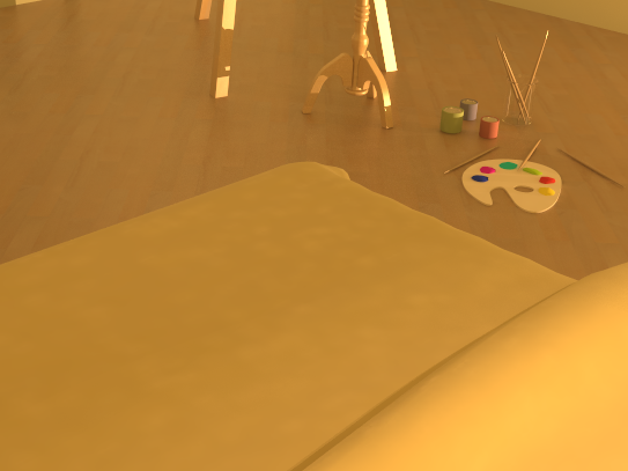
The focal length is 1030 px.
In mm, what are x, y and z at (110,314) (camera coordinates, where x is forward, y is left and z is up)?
(1599, 320, -124)

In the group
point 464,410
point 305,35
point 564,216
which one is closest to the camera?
point 464,410

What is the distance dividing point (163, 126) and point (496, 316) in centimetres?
202

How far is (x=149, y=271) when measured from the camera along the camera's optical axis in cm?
173

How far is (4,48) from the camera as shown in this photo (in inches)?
164

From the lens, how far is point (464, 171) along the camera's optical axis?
127 inches

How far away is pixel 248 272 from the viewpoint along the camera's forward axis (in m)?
1.74

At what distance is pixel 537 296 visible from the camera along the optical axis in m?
1.72

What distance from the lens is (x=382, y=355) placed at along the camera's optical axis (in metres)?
1.55

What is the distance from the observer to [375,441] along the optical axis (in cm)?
126

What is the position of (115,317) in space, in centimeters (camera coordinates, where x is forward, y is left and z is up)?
(159, 31, -13)

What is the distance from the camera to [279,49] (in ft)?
14.0

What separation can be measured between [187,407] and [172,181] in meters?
1.72

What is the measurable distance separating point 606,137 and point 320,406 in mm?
2395

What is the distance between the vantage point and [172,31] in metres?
4.45

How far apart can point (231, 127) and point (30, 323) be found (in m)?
1.98

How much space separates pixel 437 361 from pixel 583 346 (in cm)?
20

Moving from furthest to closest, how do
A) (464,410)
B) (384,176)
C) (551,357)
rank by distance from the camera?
(384,176)
(551,357)
(464,410)

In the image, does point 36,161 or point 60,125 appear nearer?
point 36,161

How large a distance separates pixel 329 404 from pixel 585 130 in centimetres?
242

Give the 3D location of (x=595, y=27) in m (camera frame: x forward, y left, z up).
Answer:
(4.76, -1.27, 0.95)

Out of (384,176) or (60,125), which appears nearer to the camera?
(384,176)

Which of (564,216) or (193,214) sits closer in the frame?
(193,214)
